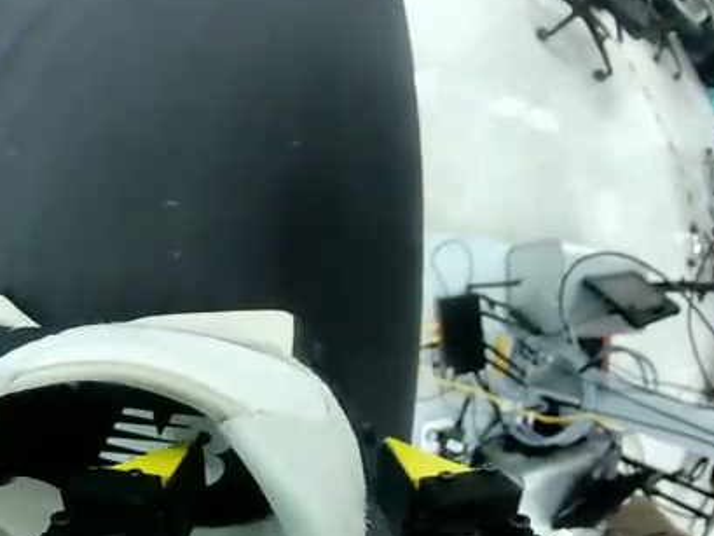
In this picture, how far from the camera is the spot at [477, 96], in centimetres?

The depth is 112.7 cm.

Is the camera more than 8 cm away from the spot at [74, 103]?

yes

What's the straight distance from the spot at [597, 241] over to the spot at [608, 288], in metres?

Somewhere around 0.652 m.

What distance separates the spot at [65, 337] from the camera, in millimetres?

71 mm from the camera.

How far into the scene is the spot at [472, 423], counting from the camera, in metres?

Maybe 0.889 m.

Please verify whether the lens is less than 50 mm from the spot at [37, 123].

no

